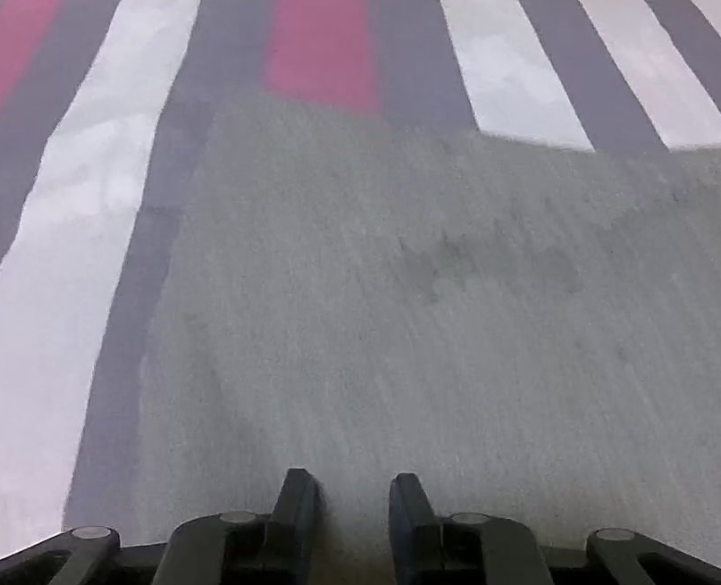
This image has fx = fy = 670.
[request] camera to the point at x=44, y=43 distance pls
[reply] 36.2 cm.
[request] Please tell me whether the point at x=121, y=505 or the point at x=335, y=129 is farther from the camera.
[reply] I think the point at x=335, y=129.
[request] Work out how far the point at x=74, y=263 is from the point at x=215, y=43.
[reply] Straight line: 17.5 cm.
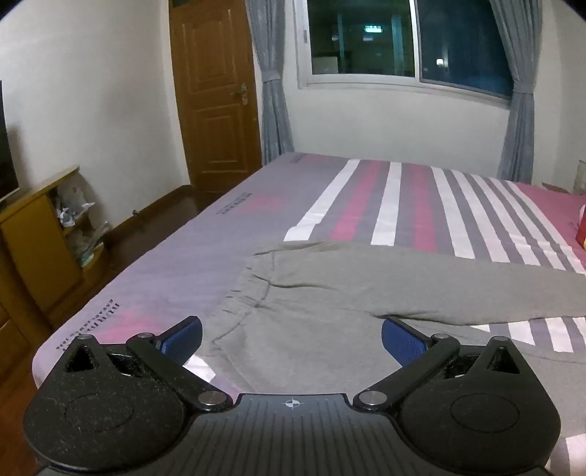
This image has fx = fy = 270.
[request] camera to the point at x=294, y=249 distance pls
[reply] 63.2 cm.
[request] Please tell me whether the point at x=502, y=298 or the point at x=71, y=239 is farther from the camera.
[reply] I think the point at x=71, y=239.
[request] Work out how far the point at x=413, y=261 is from the point at x=391, y=232.
[reply] Straight line: 13.2 cm.
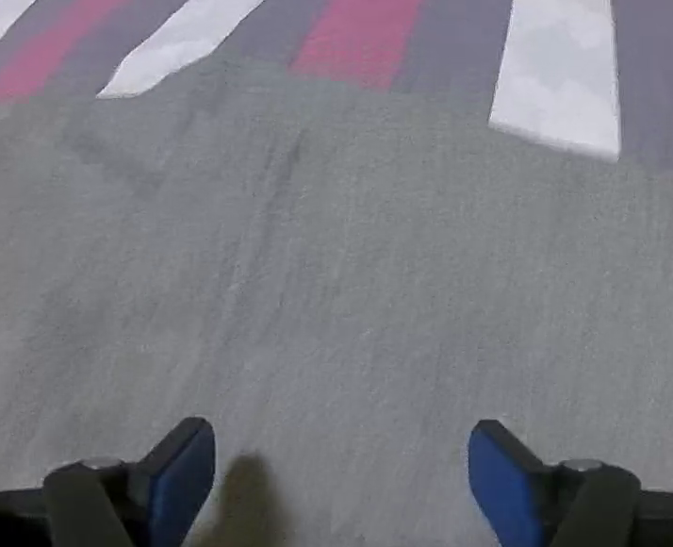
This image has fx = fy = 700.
[request] camera to the point at x=462, y=66 distance pls
[reply] 31.7 cm.
[request] Please tell me whether the point at x=399, y=373 or the point at x=618, y=19 is farther from the camera.
[reply] I think the point at x=618, y=19.
[request] Work out how far the point at x=340, y=1 is from the point at x=218, y=356.
[reply] Straight line: 25.2 cm.
